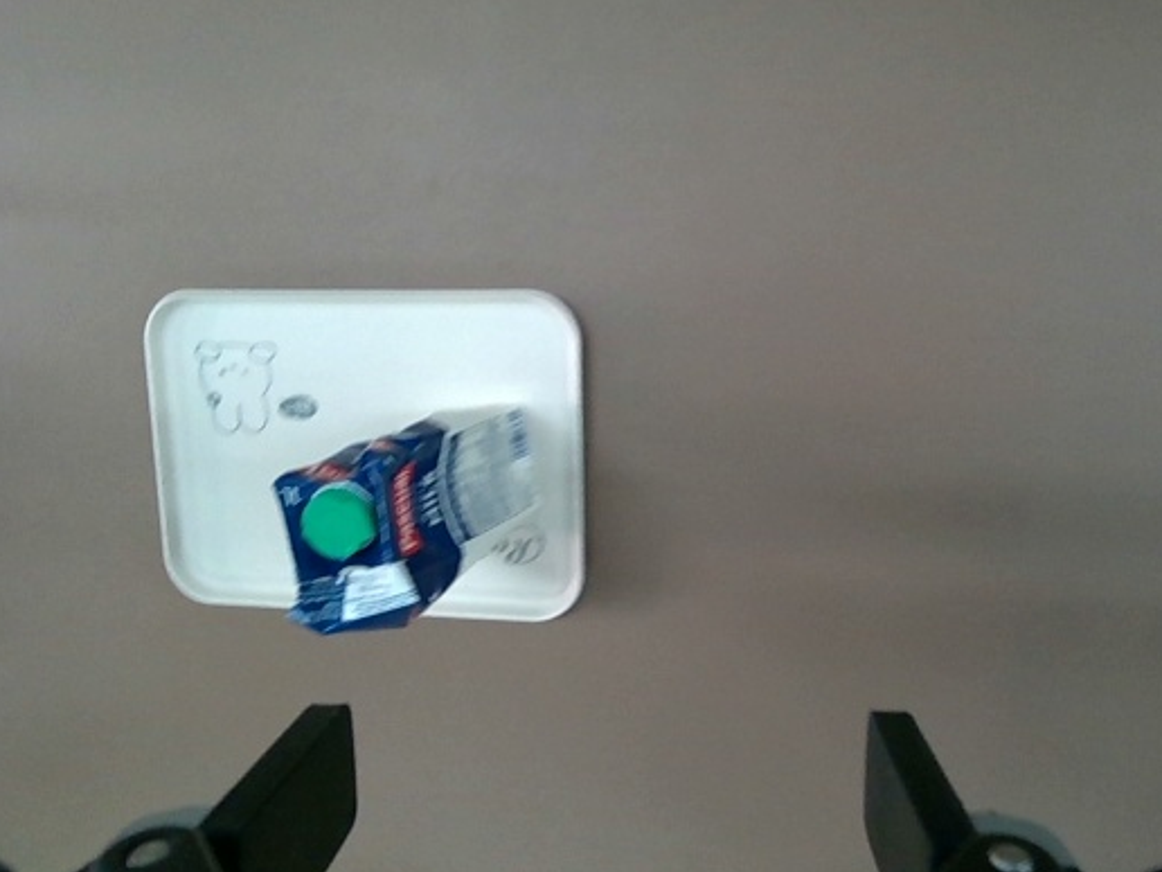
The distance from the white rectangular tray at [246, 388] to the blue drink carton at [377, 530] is 27.6 centimeters.
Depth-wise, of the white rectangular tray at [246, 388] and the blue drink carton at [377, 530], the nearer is the blue drink carton.
